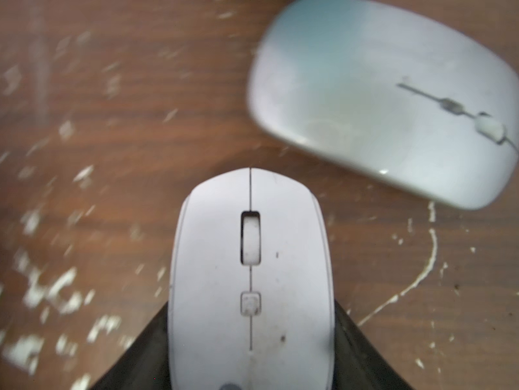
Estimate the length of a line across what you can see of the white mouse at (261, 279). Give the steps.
Actual span ≈ 5.3 cm
Edge pixels: (170, 279), (331, 279)
Span in the image = 331 − 170 = 161 px
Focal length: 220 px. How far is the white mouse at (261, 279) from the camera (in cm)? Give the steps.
Depth = focal length × actual span ÷ span in the image = 220 × 5.3 ÷ 161 = 7.2 cm
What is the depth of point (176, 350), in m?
0.07
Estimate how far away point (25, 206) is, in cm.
9.8
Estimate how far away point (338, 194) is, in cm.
9.6
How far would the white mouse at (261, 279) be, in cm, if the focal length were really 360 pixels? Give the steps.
Depth = focal length × actual span ÷ span in the image = 360 × 5.3 ÷ 161 = 11.9 cm
